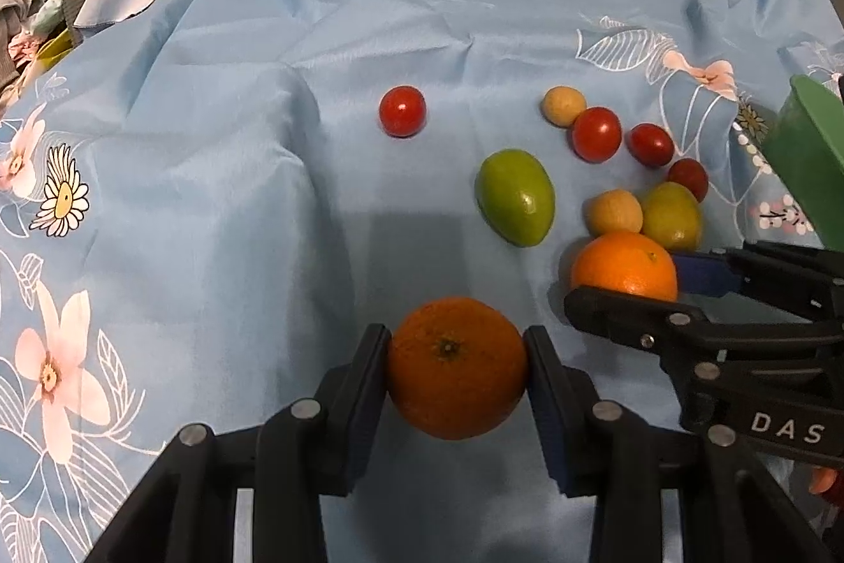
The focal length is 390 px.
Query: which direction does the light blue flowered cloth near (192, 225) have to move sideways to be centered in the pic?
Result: right
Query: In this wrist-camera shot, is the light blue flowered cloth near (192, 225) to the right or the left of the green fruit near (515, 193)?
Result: left
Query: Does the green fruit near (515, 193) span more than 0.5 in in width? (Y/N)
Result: Y
